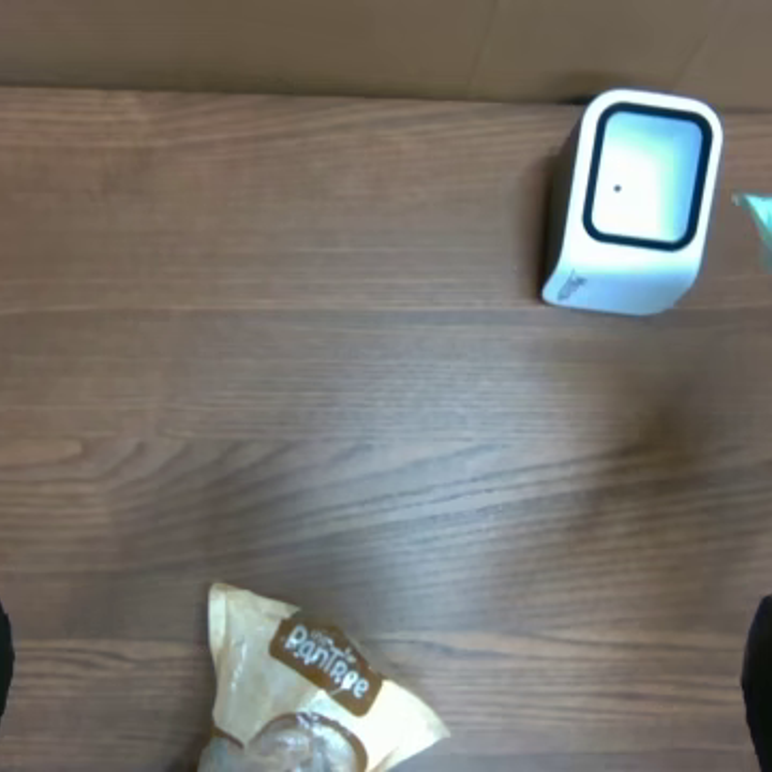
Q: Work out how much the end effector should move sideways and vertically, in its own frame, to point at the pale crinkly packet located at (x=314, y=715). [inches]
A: left by 1.2 inches; down by 10.1 inches
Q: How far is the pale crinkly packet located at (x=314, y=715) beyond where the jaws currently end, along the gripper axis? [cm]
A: 19.2 centimetres
